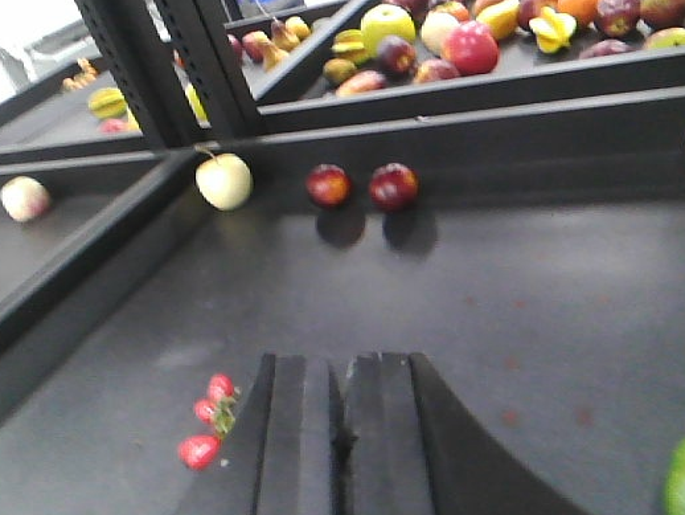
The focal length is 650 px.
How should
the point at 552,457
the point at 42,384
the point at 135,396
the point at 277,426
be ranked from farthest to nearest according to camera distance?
1. the point at 42,384
2. the point at 135,396
3. the point at 552,457
4. the point at 277,426

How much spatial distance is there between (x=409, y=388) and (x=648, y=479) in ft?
1.346

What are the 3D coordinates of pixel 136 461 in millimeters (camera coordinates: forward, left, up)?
(608, 187, -185)

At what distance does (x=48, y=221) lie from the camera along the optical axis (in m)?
1.200

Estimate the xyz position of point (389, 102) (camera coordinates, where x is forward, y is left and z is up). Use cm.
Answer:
(100.2, -7.2, 24.0)

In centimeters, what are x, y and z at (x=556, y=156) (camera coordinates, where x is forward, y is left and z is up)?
(83.1, -27.1, 12.8)

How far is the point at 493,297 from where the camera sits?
64.8cm

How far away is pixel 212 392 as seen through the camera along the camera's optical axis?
571 millimetres

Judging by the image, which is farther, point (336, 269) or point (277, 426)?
point (336, 269)

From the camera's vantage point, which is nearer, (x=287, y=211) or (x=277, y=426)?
(x=277, y=426)

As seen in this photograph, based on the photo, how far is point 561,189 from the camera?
2.532 feet

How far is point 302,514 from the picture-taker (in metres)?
0.081

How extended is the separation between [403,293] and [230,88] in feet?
1.757

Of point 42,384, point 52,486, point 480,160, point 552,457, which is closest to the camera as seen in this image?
point 552,457

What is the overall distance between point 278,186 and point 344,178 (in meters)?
0.171

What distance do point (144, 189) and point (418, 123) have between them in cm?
41.9

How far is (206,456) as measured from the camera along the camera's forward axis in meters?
0.552

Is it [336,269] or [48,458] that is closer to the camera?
[48,458]

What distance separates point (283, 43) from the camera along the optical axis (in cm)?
158.8

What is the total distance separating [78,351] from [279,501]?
30.69 inches

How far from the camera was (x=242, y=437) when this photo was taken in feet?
0.323

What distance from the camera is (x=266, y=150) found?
1.011 metres

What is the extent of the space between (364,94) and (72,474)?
679 millimetres
